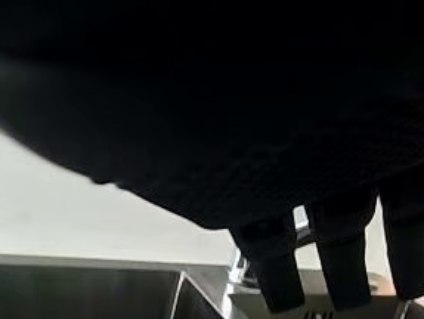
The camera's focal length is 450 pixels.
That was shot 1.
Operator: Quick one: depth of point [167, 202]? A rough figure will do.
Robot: 8 centimeters.
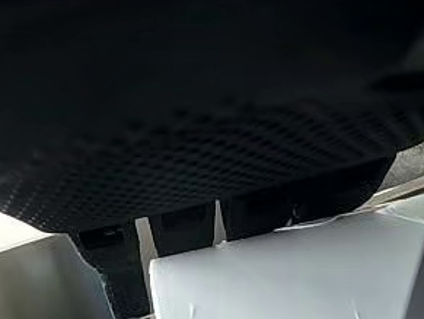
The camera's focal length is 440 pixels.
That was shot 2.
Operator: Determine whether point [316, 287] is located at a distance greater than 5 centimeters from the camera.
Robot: Yes.
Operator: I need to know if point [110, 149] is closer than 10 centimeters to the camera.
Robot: Yes.
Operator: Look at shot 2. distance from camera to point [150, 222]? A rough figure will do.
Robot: 10 centimeters.
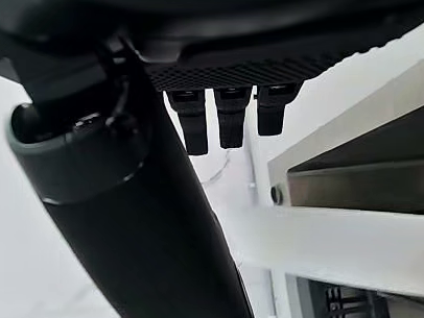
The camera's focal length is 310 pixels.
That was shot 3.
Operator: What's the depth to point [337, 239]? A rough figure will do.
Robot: 15 centimeters.
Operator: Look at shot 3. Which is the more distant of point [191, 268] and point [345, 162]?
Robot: Point [345, 162].
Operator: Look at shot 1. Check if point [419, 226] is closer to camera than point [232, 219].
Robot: No.
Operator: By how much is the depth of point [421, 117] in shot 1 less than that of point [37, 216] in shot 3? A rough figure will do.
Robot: 42 centimeters.
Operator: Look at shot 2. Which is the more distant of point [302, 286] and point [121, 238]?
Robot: Point [121, 238].
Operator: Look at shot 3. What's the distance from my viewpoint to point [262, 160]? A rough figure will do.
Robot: 51 centimeters.
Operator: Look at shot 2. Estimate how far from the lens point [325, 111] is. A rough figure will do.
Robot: 7 centimeters.
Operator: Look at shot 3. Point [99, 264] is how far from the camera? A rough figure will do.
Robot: 6 centimeters.
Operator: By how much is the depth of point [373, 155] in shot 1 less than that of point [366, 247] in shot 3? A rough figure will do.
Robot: 7 centimeters.
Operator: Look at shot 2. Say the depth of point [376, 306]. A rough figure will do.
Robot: 8 centimeters.
